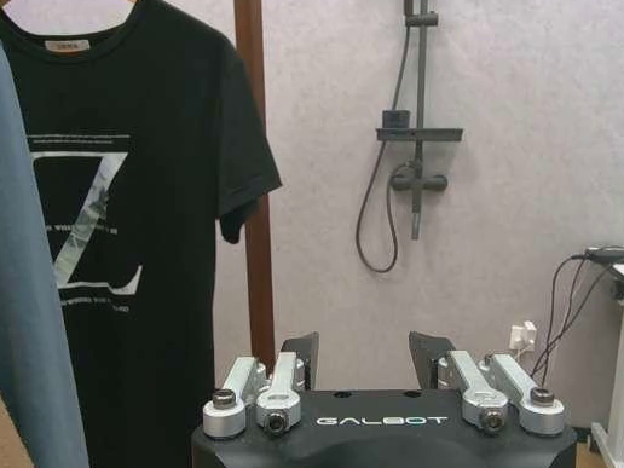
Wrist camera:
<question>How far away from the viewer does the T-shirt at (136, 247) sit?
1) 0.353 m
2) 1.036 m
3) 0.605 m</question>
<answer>3</answer>
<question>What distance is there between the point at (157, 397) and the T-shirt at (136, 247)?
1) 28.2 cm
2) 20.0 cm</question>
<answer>2</answer>
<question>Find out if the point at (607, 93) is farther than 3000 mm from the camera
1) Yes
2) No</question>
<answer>2</answer>
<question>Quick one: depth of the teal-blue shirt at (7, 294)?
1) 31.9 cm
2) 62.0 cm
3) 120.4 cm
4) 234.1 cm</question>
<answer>1</answer>
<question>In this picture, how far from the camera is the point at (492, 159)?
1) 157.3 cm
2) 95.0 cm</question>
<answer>1</answer>
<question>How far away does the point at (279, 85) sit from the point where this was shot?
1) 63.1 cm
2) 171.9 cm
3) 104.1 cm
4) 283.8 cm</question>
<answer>2</answer>
